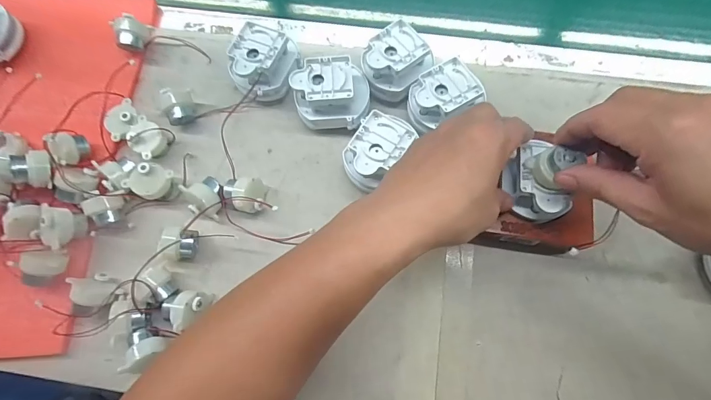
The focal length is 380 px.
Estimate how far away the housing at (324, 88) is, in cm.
35.7
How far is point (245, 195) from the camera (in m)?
0.324
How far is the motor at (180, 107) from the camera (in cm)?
36.9
